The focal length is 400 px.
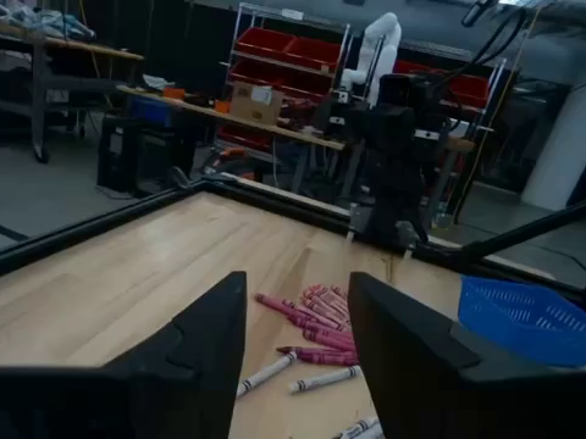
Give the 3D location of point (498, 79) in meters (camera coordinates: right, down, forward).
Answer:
(1.982, -1.355, 3.970)

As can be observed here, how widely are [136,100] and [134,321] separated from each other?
3250 millimetres

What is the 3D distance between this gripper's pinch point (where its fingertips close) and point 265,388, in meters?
0.256

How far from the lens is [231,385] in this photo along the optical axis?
0.082 metres

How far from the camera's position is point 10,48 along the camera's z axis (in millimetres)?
3137

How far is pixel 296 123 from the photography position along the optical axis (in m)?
3.044

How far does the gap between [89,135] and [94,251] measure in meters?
4.059

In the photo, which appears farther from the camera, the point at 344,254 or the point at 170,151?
the point at 170,151

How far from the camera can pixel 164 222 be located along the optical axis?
1.978ft

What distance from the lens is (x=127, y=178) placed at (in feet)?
9.797

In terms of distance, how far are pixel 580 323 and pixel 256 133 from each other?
2.918 metres

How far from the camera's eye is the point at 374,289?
94mm

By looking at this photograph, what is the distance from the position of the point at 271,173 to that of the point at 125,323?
2.931 meters

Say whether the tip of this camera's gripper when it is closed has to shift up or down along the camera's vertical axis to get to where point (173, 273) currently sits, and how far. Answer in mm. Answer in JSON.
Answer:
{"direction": "down", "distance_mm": 45}

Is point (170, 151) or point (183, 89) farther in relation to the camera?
point (183, 89)

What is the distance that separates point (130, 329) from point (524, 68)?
5272mm

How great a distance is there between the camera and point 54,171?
9.958 feet

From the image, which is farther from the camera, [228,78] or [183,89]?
[228,78]

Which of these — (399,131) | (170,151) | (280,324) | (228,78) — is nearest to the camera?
(280,324)

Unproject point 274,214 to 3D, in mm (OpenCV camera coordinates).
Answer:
(-39, -11, 777)

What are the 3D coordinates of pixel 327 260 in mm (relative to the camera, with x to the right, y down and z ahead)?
(53, 64, 626)

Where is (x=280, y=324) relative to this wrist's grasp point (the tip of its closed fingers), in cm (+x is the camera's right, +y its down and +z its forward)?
(-1.7, 9.4, 31.7)

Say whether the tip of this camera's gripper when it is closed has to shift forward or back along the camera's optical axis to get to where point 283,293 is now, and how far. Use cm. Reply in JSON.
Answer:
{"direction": "forward", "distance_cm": 38.3}

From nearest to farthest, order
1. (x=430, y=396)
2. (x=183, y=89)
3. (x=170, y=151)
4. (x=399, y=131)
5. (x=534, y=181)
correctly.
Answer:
(x=430, y=396), (x=399, y=131), (x=170, y=151), (x=183, y=89), (x=534, y=181)

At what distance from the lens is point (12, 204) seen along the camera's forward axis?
2.335 m

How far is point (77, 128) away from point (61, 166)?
0.791 metres

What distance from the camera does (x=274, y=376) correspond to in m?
0.348
